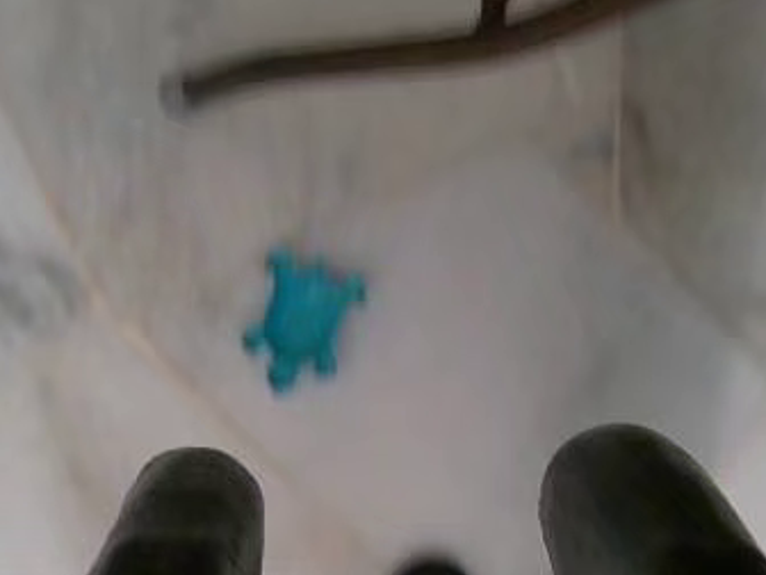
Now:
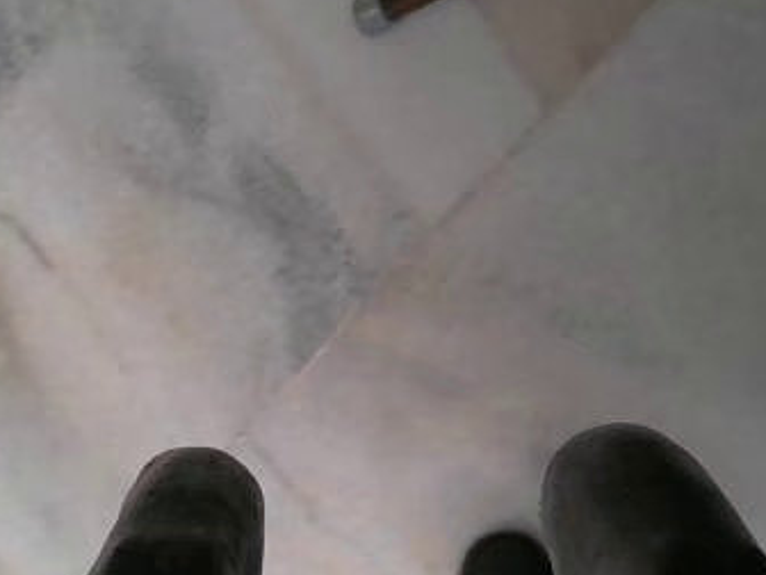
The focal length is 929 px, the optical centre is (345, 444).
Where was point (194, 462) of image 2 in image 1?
on the gripper
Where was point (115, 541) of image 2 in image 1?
on the gripper
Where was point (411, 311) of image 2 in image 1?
hidden
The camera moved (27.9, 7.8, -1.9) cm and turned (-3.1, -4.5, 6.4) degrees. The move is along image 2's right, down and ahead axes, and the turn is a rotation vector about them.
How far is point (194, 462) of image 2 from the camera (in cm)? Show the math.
Match in image 1: it moves with the camera, so can't triangulate
Depth: about 9.9 cm
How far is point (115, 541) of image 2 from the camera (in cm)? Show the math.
Match in image 1: it moves with the camera, so can't triangulate
Depth: about 8.1 cm
